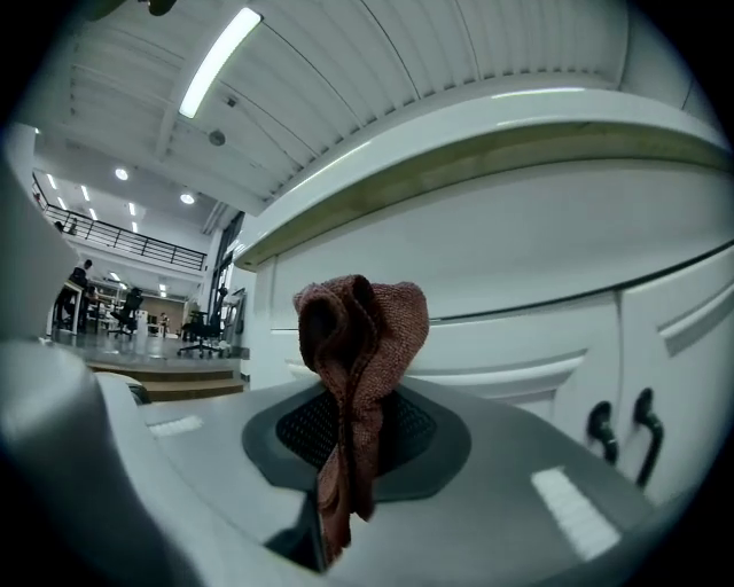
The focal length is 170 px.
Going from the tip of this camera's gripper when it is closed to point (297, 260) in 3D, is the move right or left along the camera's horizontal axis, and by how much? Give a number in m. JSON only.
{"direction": "left", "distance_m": 0.070}

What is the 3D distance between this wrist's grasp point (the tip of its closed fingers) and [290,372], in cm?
9.7

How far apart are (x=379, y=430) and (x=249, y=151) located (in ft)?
9.795

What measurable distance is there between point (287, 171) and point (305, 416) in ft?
9.987

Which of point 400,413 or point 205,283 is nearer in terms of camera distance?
point 400,413

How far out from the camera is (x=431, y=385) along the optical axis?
0.080 meters

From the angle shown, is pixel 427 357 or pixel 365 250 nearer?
pixel 427 357

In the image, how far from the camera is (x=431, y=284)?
0.113 metres

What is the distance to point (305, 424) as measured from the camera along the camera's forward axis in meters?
0.063

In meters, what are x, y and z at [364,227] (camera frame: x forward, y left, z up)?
(0.151, 0.001, 0.054)

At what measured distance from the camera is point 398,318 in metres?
0.082

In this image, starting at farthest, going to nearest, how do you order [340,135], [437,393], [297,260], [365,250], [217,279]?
[217,279] > [340,135] > [297,260] > [365,250] > [437,393]

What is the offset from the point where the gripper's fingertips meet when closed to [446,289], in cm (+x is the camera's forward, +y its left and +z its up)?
(0.1, -6.0, 5.2)

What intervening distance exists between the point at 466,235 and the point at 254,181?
10.841 ft

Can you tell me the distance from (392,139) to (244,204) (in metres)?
3.425

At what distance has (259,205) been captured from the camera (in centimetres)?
269.7

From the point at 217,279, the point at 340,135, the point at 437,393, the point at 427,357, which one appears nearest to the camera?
the point at 437,393

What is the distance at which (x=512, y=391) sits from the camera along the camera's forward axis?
3.09 inches

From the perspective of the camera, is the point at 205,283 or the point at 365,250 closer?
the point at 365,250

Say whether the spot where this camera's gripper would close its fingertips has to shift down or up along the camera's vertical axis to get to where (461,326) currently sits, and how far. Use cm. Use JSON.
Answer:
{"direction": "up", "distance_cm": 2.9}

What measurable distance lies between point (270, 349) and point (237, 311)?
10.201 feet

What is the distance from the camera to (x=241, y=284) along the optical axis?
9.177 ft

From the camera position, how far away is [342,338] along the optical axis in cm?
8.0

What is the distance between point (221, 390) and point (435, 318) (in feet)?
7.257

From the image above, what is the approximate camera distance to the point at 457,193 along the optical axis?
11.3cm

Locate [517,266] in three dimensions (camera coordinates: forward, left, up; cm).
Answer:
(8.7, -9.4, 1.3)

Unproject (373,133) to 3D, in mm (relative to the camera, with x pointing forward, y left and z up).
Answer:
(1582, -90, 1742)
